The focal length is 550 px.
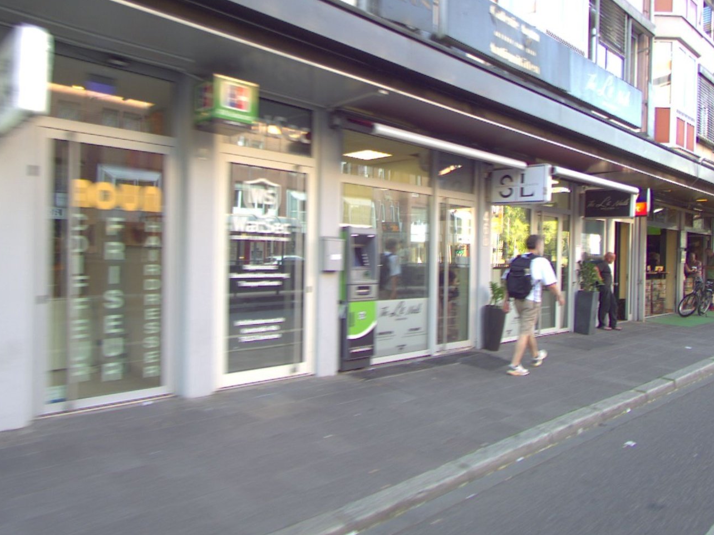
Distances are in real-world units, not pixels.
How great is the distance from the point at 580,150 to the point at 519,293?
328 centimetres

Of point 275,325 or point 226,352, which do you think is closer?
point 275,325

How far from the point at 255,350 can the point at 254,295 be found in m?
6.78

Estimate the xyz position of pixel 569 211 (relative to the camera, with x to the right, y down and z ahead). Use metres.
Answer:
(4.14, -1.06, 11.21)

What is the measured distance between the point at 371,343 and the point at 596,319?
607cm

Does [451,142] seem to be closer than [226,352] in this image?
Yes

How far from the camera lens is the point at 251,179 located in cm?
568

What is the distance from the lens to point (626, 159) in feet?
33.8

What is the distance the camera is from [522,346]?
23.7 ft

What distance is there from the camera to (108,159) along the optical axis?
6.14 meters

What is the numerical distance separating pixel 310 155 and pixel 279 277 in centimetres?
140

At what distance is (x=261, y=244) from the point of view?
18.9 ft

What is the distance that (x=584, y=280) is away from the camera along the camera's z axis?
11.1 metres

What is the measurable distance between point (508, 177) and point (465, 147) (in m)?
1.71

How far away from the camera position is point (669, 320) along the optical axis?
13396 mm

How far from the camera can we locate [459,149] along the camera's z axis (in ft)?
22.9

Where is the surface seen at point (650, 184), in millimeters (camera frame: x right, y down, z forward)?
(5971, -1633, 11855)

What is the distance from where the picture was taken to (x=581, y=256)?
1121 cm

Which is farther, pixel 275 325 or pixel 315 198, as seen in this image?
pixel 315 198

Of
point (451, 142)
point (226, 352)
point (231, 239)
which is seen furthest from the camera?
point (226, 352)

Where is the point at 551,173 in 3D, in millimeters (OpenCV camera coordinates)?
(3054, -1432, 8999)

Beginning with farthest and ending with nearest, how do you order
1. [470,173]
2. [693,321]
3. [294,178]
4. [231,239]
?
[693,321] → [470,173] → [294,178] → [231,239]

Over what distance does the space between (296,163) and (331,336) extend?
1.96 metres
